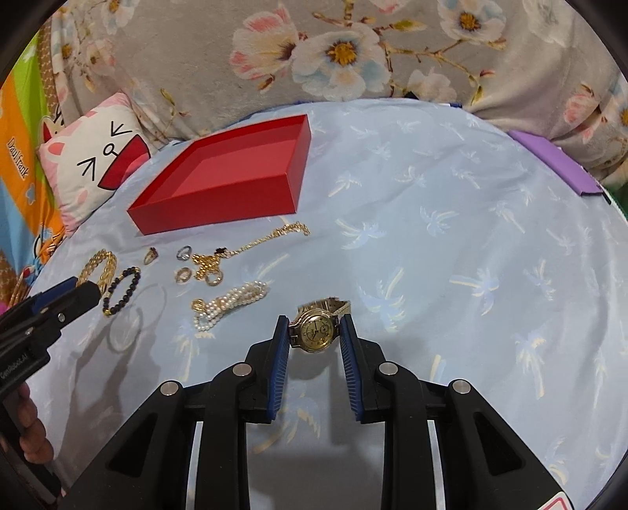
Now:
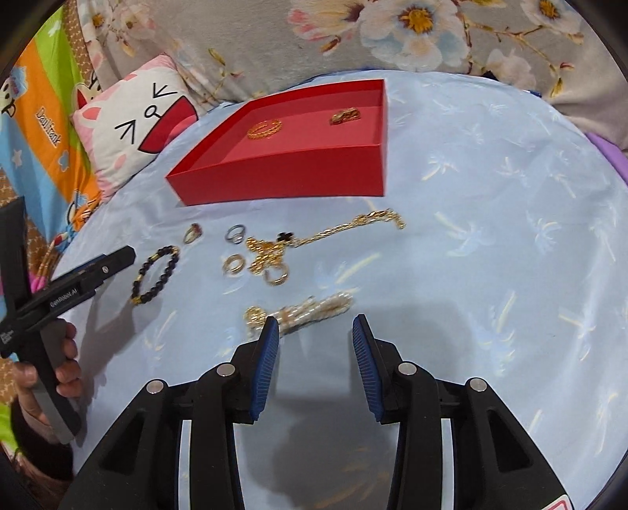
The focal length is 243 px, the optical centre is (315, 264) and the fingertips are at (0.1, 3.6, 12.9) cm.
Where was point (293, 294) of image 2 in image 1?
[226, 290]
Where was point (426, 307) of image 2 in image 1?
[322, 286]
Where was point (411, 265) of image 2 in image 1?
[312, 259]
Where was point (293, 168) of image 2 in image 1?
[223, 199]
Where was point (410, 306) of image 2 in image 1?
[310, 287]
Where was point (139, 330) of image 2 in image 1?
[110, 335]
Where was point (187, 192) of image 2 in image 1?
[144, 223]
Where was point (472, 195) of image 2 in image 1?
[370, 202]
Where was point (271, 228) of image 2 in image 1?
[210, 246]
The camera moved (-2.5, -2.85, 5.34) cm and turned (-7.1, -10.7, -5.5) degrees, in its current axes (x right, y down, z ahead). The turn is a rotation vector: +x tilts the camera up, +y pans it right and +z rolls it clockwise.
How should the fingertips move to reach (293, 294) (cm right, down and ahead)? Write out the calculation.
Same point in image 1: (226, 290)
Lens distortion: small
Corrected for the turn = (226, 290) rotated by (7.1, 10.7, 5.5) degrees = (274, 253)
Shift in y = 253 − 294 = -41 px
Pixels from centre = 253 − 264 = -11 px
Depth = (focal length × move down − pixels from centre × move ahead) / shift = (243 × (-2.85) − (-11) × 5.34) / (-41) = (-692.55 − (-58.74)) / (-41) = -633.81 / (-41) = 15.5 cm
Right of the camera = (x − centre x) × depth / focal length = (293 − 315) × 15.5 / 243 = -1.4 cm
Down from the camera = (y − centre y) × depth / focal length = (294 − 264) × 15.5 / 243 = 1.9 cm
Offset = (right, down, depth) − fingertips = (-1.4, 1.9, 15.5) − (0.1, 3.6, 12.9) = (-1.5, -1.7, 2.6) cm
Between the fingers? no
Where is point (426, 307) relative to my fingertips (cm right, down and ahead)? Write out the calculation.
Same point in image 1: (322, 286)
Lens distortion: too large to triangulate
Depth by eye ≈ 13.1 cm
Right of the camera ≈ 6.5 cm
Down from the camera ≈ 2.6 cm
Offset = (right, down, depth) − fingertips = (6.5, 2.6, 13.1) − (0.1, 3.6, 12.9) = (6.4, -1.0, 0.2) cm
Between the fingers? no
